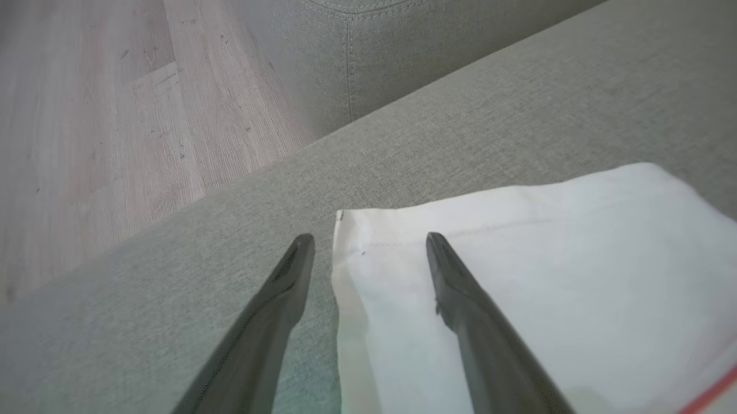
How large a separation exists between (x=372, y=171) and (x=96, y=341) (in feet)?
0.510

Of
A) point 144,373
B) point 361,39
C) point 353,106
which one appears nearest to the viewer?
point 144,373

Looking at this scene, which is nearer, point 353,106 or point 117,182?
point 353,106

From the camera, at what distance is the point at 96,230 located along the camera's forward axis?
58.2 centimetres

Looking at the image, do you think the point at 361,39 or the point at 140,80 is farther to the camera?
the point at 140,80

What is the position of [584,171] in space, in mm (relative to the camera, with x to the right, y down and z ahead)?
(91, -15, 118)

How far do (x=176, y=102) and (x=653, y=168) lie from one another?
2.850 feet

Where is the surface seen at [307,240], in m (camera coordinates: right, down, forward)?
(-0.021, 0.012, 0.097)

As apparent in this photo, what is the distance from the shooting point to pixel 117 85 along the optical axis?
75.0cm

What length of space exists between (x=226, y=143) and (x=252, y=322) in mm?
656

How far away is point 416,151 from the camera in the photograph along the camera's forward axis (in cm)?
14.3

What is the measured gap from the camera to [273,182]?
0.153 m

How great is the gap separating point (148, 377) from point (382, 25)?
0.284 meters

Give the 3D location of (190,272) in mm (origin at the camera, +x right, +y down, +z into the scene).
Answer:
(-86, 32, 133)

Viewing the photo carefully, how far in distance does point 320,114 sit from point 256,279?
0.834ft

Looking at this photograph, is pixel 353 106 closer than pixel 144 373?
No

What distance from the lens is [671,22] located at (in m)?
0.156

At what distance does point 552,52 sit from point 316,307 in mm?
188

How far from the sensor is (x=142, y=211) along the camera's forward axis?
23.10 inches

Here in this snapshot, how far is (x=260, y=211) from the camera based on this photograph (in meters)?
0.144

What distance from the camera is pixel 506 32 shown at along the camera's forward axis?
0.926 ft

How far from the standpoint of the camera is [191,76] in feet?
2.385

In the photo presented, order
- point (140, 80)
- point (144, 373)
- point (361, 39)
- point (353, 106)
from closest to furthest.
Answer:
1. point (144, 373)
2. point (361, 39)
3. point (353, 106)
4. point (140, 80)
